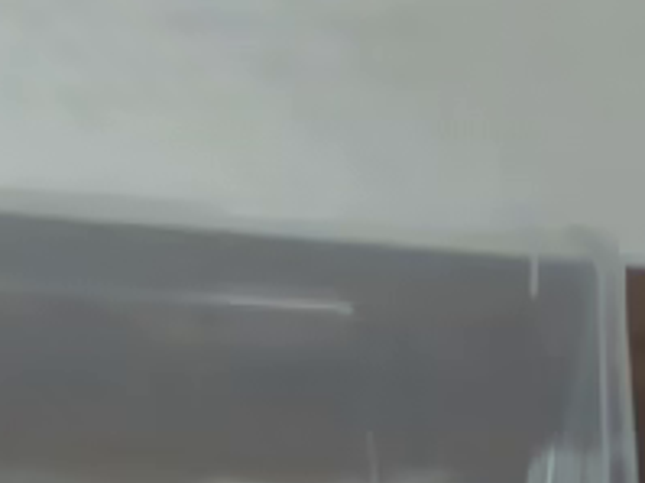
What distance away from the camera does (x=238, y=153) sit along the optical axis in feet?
2.183

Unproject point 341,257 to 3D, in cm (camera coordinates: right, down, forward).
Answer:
(0.8, 0.6, 38.9)

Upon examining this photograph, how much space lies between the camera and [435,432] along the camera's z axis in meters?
0.410

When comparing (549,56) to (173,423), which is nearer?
(173,423)

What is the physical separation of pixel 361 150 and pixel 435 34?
8.6 centimetres

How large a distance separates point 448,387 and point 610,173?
0.823ft

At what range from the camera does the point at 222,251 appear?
403mm

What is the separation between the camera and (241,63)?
2.095ft

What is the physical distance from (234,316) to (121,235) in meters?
0.053

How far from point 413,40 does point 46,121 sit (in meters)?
0.248

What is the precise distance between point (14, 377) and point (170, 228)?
112 mm

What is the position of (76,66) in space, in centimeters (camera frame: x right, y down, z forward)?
(-15.0, -10.7, 67.3)

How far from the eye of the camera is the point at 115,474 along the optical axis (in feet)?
1.539

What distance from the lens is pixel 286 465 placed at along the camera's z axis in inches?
17.29

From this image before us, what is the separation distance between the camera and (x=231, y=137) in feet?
2.173

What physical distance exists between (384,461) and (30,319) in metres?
0.156

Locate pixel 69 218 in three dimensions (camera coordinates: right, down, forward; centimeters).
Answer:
(-9.6, -0.8, 41.7)

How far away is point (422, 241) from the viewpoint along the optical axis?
38.1 cm

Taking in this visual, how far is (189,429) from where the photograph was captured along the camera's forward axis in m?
0.445
